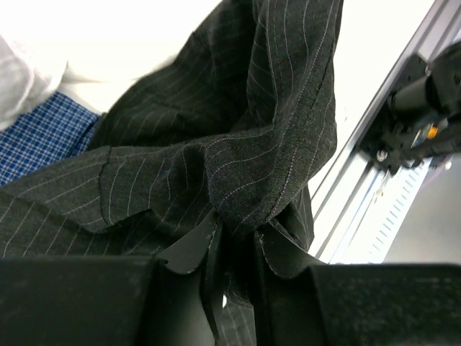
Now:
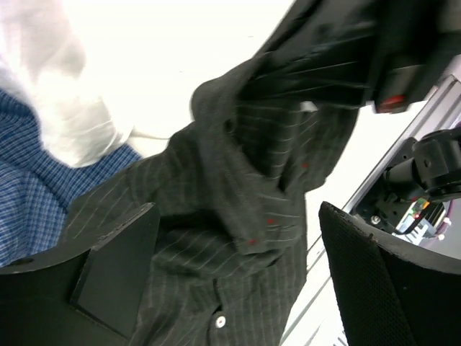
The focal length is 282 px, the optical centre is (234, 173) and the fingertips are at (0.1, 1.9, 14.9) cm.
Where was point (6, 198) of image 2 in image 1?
out of view
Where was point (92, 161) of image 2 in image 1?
[2, 123]
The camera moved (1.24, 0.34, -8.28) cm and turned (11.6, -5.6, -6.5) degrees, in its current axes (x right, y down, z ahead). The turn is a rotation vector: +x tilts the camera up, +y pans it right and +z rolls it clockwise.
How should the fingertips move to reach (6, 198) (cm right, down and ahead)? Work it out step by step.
Match in image 1: out of view, so can't triangulate
Depth by eye ≈ 28.2 cm
Right of the camera ≈ -23.1 cm
Down from the camera ≈ 2.5 cm
Offset = (right, down, depth) − fingertips = (-23.1, 2.5, 28.2) − (0.1, 1.9, 14.9) = (-23.2, 0.6, 13.3) cm
Would closing now pinch that exact spot? no
